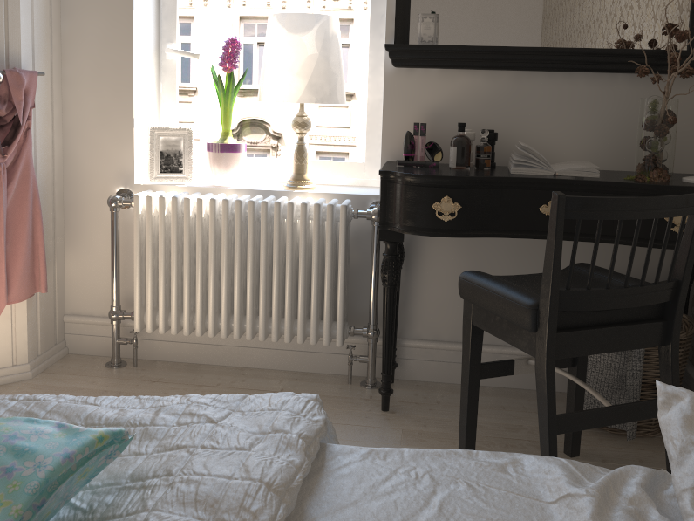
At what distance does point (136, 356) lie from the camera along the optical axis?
2.98 m

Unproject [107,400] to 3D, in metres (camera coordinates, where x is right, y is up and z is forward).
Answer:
(-0.42, -0.25, 1.39)

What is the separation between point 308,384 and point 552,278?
52.1 inches

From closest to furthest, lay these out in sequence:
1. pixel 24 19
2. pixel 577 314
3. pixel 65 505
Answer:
pixel 65 505
pixel 577 314
pixel 24 19

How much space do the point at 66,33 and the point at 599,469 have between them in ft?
8.10

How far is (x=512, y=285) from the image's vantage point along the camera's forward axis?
1982 millimetres

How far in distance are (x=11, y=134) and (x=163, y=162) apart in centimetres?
57

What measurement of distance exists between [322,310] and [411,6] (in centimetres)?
116

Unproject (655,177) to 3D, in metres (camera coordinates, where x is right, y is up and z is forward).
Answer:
(0.95, 0.26, 2.37)

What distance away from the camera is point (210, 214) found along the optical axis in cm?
276

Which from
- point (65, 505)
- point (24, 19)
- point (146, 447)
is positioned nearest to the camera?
point (65, 505)

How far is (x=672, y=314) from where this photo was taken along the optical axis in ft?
6.50

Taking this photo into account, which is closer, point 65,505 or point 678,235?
point 65,505

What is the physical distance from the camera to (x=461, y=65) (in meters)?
2.67

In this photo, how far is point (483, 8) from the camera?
2.64 metres

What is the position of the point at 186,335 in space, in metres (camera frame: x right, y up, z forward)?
(-0.59, -0.27, 2.87)

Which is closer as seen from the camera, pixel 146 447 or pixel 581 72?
pixel 146 447

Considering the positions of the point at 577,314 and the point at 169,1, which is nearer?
the point at 577,314

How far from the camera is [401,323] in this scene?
115 inches

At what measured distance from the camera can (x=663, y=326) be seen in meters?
1.99

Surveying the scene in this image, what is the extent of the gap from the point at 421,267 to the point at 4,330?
4.98 ft

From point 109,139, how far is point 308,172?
785 millimetres

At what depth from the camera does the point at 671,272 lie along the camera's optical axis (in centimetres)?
193
